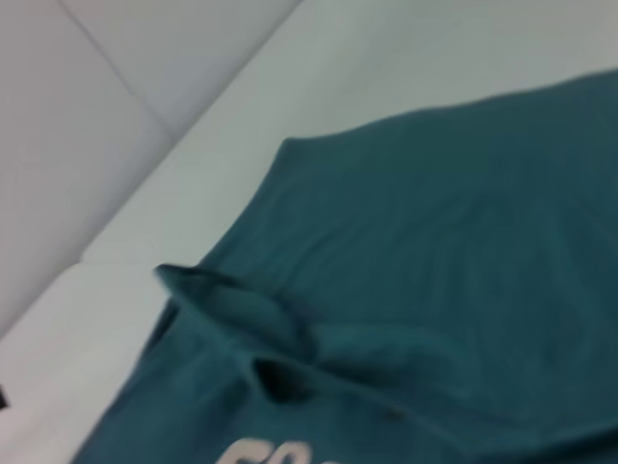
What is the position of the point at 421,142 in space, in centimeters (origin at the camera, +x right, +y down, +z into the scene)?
(9.4, -7.5, 61.1)

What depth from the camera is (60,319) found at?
78.5cm

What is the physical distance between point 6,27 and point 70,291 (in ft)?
1.024

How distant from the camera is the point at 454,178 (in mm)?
541

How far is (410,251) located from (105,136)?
0.565 m

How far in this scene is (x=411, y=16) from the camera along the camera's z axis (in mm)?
849

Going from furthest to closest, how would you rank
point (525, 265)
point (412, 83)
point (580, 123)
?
point (412, 83)
point (580, 123)
point (525, 265)

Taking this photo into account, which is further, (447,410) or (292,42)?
(292,42)

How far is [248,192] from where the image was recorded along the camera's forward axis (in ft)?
2.442

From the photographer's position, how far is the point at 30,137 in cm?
88.2

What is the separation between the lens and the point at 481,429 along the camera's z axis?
360 mm

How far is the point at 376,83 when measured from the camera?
762mm

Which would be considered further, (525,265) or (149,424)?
(149,424)

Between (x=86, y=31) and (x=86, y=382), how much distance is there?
476 millimetres

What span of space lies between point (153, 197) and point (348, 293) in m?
0.451

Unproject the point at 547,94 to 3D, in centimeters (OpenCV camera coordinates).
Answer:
(18.2, -10.5, 55.3)

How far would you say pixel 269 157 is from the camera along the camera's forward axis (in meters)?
0.781

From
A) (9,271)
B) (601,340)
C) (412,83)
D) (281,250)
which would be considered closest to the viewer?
(601,340)

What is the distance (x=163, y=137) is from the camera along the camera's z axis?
100.4cm

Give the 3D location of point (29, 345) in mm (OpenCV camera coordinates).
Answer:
(-291, 118, 783)

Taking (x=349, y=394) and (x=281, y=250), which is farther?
(x=281, y=250)

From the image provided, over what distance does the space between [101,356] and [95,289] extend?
136mm

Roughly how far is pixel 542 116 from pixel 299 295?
0.224m
